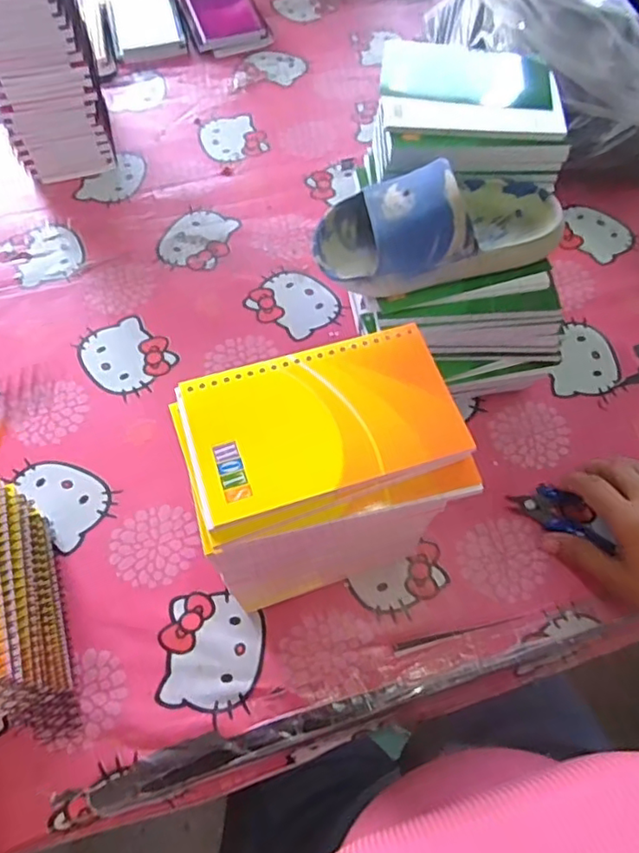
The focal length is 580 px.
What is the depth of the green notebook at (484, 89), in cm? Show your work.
Endpoints: (380, 79), (562, 106)
Actual size ≈ 14.2 cm
Size in the image = √((562 − 380)² + (106 − 79)²) = 184 px
Distance = focal length × actual size / size in the image = 580 × 14.2 / 184 = 44.8 cm
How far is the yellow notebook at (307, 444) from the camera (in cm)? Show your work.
Endpoints: (192, 467), (453, 399)
Actual size ≈ 13.5 cm
Size in the image = √((453 − 192)² + (467 − 399)²) = 270 px
Distance = focal length × actual size / size in the image = 580 × 13.5 / 270 = 29.0 cm
